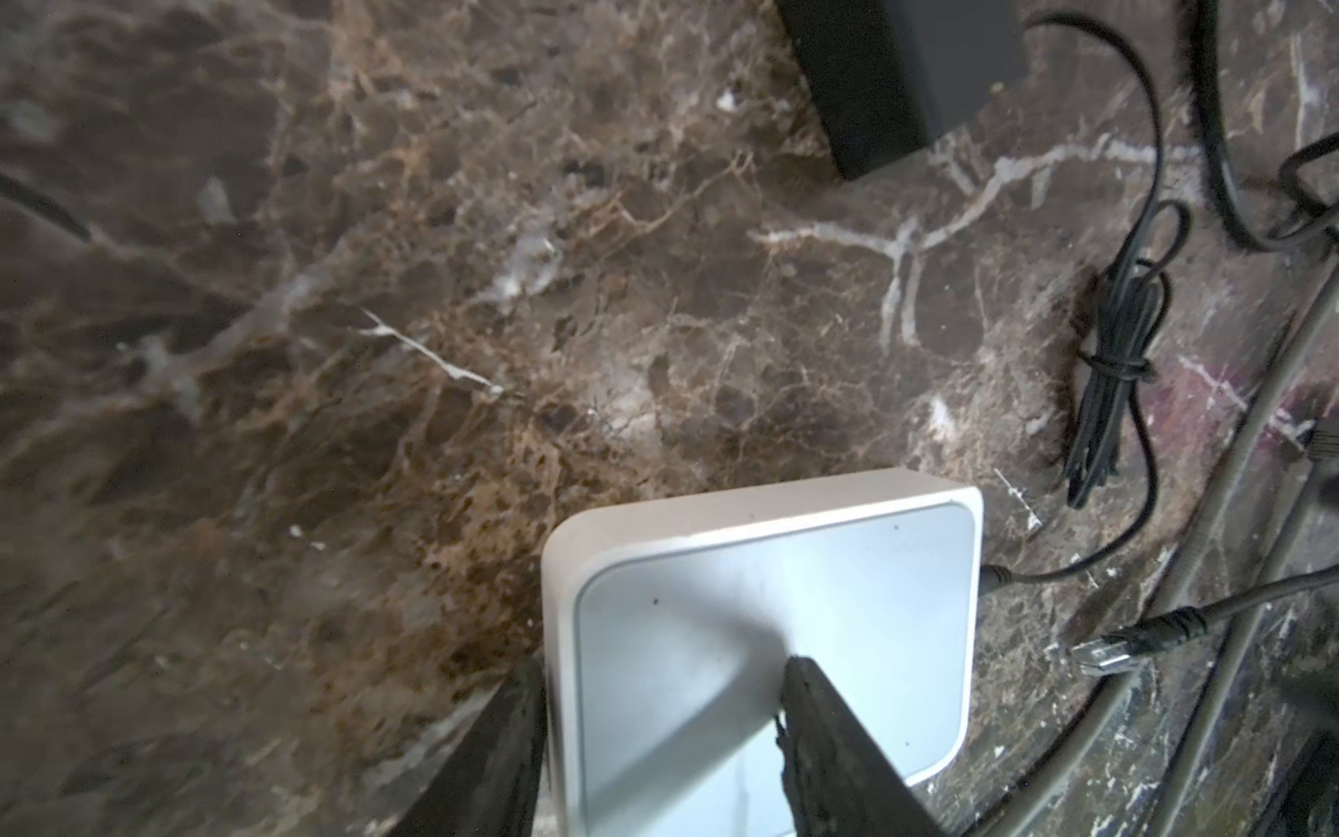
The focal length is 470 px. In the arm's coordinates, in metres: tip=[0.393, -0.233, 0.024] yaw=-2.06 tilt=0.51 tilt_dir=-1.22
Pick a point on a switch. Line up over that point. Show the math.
Switch: pixel (767, 616)
Going straight down, the gripper lands at: (658, 689)
Gap right in the picture ~ 0.020 m
Gap up in the picture ~ 0.014 m
Picture right, in the arm's axes = (cos(yaw), sin(yaw)) = (cos(-2.06), sin(-2.06)) = (-0.470, -0.883)
Picture up, in the arm's axes = (-sin(yaw), cos(yaw)) = (0.883, -0.470)
Move = gap right * picture right + gap up * picture up = 0.020 * (-0.470, -0.883) + 0.014 * (0.883, -0.470) = (0.003, -0.024) m
Target = tip + move = (0.393, -0.233) + (0.003, -0.024) = (0.396, -0.257) m
Length of the move = sqrt(0.003**2 + (-0.024)**2) = 0.024 m
Lined up already (within 0.02 m)? 0.024 >= 0.02, so no
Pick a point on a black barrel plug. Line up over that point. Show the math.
Black barrel plug: pixel (996, 577)
Going straight down, the gripper lands at: (658, 689)
Gap right in the picture ~ 0.124 m
Gap up in the picture ~ -0.004 m
Picture right, in the arm's axes = (cos(yaw), sin(yaw)) = (cos(-2.06), sin(-2.06)) = (-0.470, -0.883)
Picture up, in the arm's axes = (-sin(yaw), cos(yaw)) = (0.883, -0.470)
Move = gap right * picture right + gap up * picture up = 0.124 * (-0.470, -0.883) + (-0.004) * (0.883, -0.470) = (-0.062, -0.108) m
Target = tip + move = (0.393, -0.233) + (-0.062, -0.108) = (0.331, -0.341) m
Length of the move = sqrt((-0.062)**2 + (-0.108)**2) = 0.125 m
Lined up already (within 0.02 m)? 0.125 >= 0.02, so no
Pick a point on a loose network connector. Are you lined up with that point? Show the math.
Loose network connector: pixel (1102, 648)
Going straight down, the gripper lands at: (658, 689)
Gap right in the picture ~ 0.174 m
Gap up in the picture ~ -0.035 m, after correcting for the viewing angle (in raw pixels, the point is above the landing spot)
Picture right, in the arm's axes = (cos(yaw), sin(yaw)) = (cos(-2.06), sin(-2.06)) = (-0.470, -0.883)
Picture up, in the arm's axes = (-sin(yaw), cos(yaw)) = (0.883, -0.470)
Move = gap right * picture right + gap up * picture up = 0.174 * (-0.470, -0.883) + (-0.035) * (0.883, -0.470) = (-0.113, -0.137) m
Target = tip + move = (0.393, -0.233) + (-0.113, -0.137) = (0.280, -0.370) m
Length of the move = sqrt((-0.113)**2 + (-0.137)**2) = 0.178 m
Lined up (within 0.02 m)? 0.178 >= 0.02, so no
